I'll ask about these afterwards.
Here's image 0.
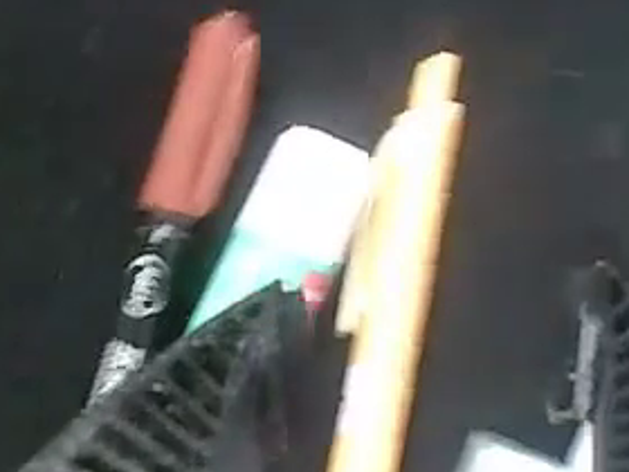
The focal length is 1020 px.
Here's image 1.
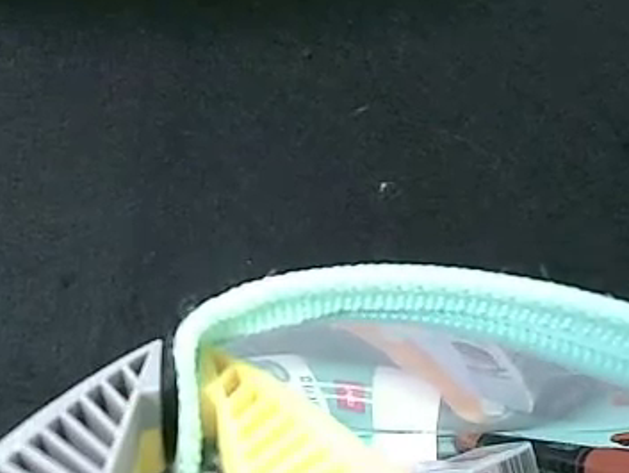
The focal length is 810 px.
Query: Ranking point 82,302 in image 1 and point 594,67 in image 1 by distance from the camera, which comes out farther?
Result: point 594,67 in image 1
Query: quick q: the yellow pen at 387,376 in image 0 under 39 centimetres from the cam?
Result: yes
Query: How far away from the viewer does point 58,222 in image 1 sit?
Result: ~36.4 centimetres
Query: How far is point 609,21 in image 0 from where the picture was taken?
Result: ~20.8 centimetres
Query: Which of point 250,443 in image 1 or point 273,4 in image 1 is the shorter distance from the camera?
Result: point 250,443 in image 1
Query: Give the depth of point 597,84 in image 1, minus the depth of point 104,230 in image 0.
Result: 18.6 centimetres
